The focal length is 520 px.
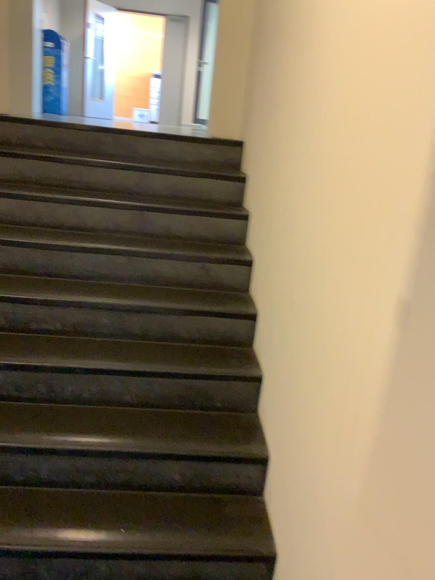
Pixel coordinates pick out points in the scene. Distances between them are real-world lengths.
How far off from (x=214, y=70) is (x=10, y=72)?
1244 mm

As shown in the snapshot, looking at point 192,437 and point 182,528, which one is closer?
point 182,528

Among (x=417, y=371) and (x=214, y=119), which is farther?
(x=214, y=119)

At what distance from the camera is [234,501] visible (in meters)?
1.82

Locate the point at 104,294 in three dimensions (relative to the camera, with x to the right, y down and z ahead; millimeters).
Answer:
(-497, 20, 2290)

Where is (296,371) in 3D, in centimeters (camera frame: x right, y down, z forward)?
(23, 24, 152)

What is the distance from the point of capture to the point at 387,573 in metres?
0.22

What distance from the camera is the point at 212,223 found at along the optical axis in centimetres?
276

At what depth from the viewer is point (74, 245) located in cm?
245

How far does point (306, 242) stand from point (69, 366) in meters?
1.04

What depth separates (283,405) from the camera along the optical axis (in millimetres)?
1626

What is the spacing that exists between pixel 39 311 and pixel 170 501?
3.11 feet

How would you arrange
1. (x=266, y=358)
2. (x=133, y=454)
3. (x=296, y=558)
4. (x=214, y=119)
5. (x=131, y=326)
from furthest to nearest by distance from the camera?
(x=214, y=119) > (x=131, y=326) > (x=266, y=358) > (x=133, y=454) > (x=296, y=558)

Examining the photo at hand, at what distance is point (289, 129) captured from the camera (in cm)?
185

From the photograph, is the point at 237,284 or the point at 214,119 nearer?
the point at 237,284

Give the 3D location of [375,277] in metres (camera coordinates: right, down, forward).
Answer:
(0.31, -0.02, 1.03)

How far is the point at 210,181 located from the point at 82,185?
70 centimetres

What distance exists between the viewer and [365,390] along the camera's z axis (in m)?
1.01

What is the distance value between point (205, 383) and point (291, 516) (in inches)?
27.4

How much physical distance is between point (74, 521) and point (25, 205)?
1551 millimetres

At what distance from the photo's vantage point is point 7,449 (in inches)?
69.6

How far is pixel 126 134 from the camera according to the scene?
308cm

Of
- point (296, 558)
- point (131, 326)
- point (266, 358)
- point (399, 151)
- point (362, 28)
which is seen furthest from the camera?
point (131, 326)
